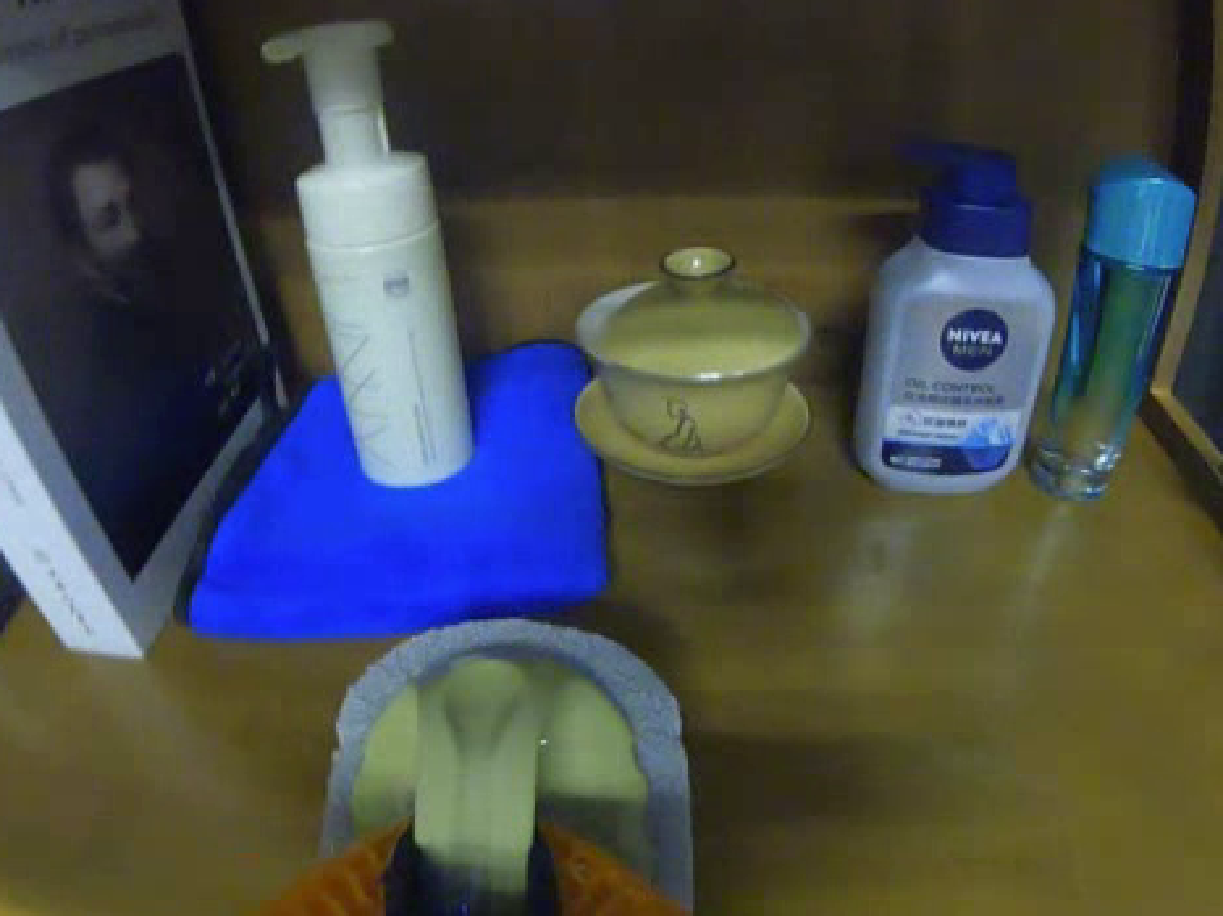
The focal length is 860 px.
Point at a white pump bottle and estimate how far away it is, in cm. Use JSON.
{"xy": [387, 290], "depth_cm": 26.1}
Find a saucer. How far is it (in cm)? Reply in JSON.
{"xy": [696, 471], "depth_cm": 29.2}
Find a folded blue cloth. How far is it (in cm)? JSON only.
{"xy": [471, 544], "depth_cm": 27.0}
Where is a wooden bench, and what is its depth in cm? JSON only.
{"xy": [969, 749], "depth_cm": 20.5}
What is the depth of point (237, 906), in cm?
19.3
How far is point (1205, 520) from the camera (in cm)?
25.4
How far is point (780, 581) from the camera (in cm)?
27.0
